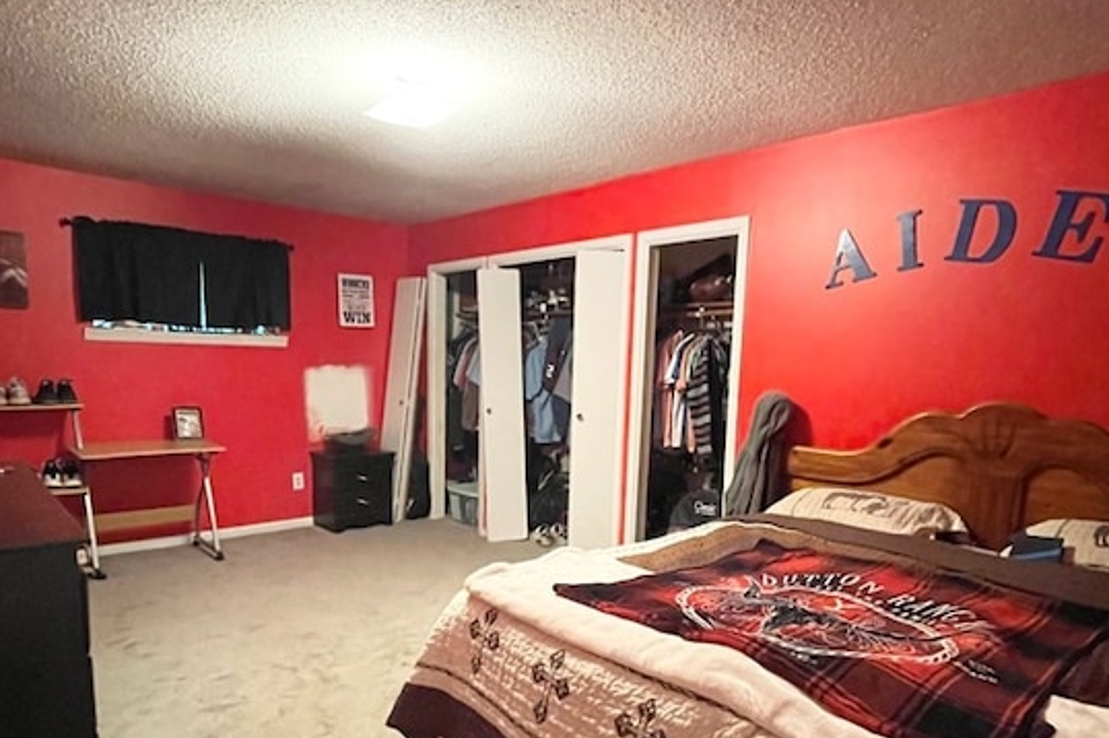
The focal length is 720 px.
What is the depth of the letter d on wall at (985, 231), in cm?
280.5
